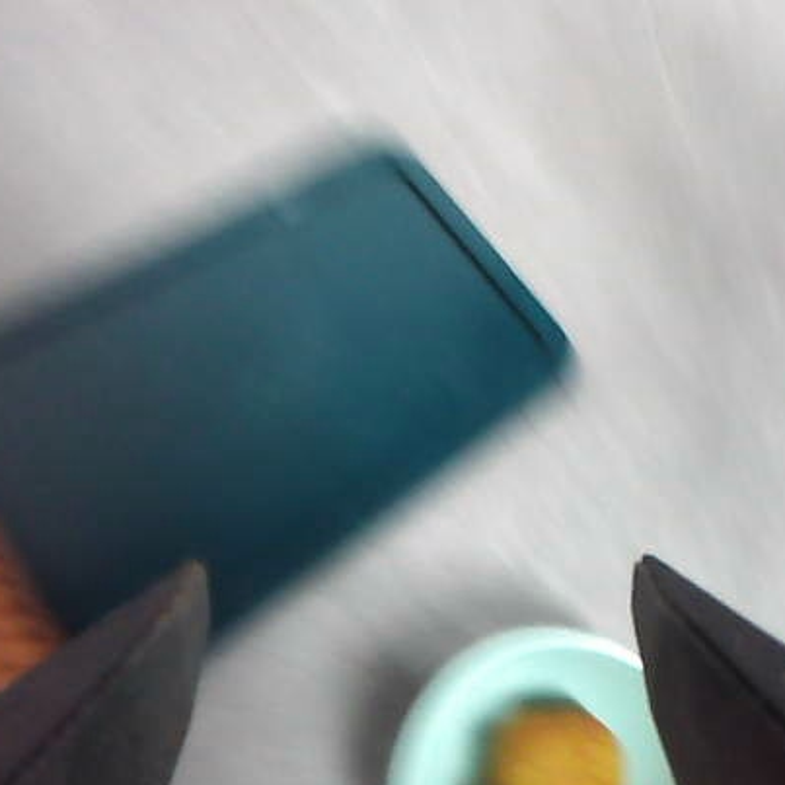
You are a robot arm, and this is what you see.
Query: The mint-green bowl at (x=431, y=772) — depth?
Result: 13.5 inches.
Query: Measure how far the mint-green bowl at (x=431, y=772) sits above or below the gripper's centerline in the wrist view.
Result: Down 7.6 inches.
